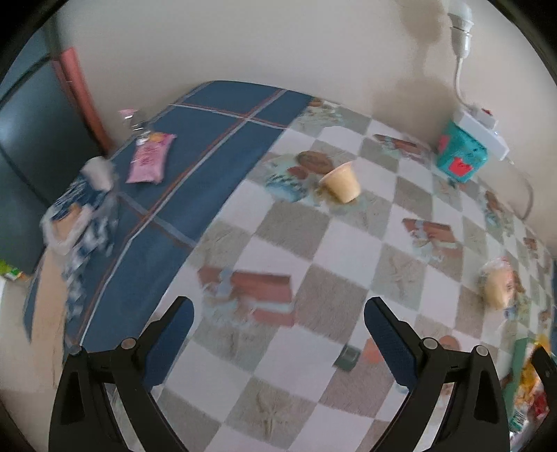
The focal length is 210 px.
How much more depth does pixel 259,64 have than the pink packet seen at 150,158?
106 millimeters
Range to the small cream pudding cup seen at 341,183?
222 millimeters
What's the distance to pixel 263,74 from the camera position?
364 millimeters
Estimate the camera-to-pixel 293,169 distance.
265 millimeters
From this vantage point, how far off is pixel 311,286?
200 millimeters
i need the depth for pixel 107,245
200 millimeters
